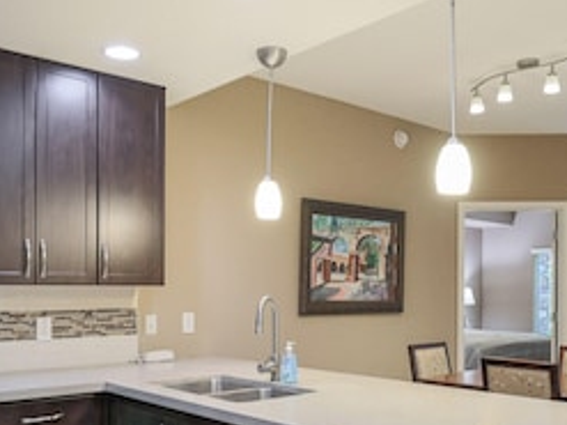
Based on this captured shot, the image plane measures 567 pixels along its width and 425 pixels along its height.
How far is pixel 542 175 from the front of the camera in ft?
18.3

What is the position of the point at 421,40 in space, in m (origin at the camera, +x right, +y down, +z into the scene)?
(0.76, -0.91, 3.70)

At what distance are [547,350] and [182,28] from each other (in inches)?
182

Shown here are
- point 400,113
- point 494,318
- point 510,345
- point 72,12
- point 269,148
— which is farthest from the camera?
point 494,318

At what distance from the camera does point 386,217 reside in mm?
4894

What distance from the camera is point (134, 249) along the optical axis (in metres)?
3.36

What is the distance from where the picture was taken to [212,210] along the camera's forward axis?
12.9 ft

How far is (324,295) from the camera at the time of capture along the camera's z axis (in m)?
4.45

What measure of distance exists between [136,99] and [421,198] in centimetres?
261

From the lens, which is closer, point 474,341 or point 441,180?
point 441,180

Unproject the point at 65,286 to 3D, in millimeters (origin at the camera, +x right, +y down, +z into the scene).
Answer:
(-1079, 382, 3270)

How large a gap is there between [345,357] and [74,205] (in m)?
2.24

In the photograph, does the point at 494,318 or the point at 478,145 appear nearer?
the point at 478,145

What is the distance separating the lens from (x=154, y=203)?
345 cm

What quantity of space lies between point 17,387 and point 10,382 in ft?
0.55

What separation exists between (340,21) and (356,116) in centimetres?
213

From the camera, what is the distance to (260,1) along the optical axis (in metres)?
2.60

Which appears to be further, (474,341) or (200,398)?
(474,341)

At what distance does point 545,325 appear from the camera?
900cm

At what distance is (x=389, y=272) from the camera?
16.0 feet

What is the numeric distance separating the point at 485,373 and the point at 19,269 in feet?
7.80

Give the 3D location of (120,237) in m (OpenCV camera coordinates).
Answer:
(-0.81, 0.14, 3.32)

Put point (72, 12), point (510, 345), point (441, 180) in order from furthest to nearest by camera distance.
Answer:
point (510, 345)
point (72, 12)
point (441, 180)
